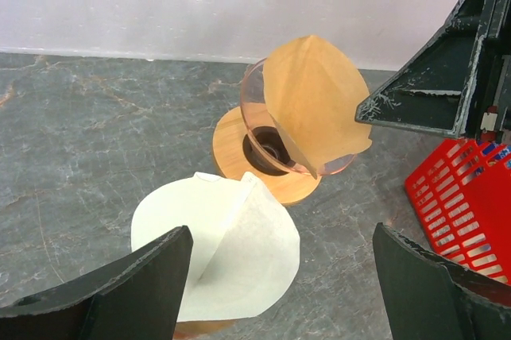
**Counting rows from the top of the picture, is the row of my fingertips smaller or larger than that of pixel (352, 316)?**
smaller

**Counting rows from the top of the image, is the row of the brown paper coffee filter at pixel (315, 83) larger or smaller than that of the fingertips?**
smaller

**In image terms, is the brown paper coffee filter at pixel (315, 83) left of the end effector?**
no

